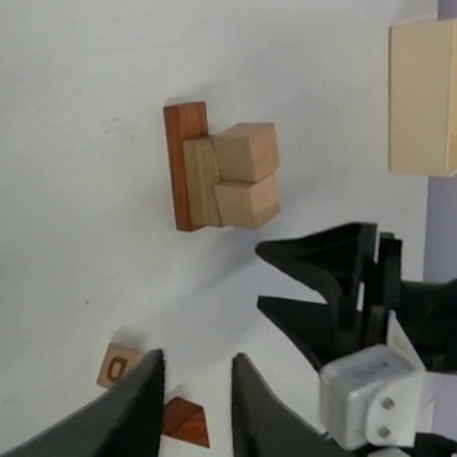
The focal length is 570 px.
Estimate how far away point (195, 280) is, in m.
0.45
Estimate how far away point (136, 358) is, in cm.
39.5
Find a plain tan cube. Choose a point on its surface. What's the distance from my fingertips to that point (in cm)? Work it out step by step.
Where the fingertips would meet: at (193, 361), depth ~ 14.9 cm
Plain tan cube: at (245, 147), depth ~ 35.8 cm
Forward = object depth - fingertip depth = 35.8 - 14.9 = 20.9 cm
Right of the fingertips ~ 2.4 cm
Down from the fingertips ~ -10.9 cm
Distance = sqrt(forward**2 + right**2 + down**2) = sqrt(20.9**2 + 2.4**2 + (-10.9)**2) = 23.7 cm
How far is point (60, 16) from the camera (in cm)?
32.0
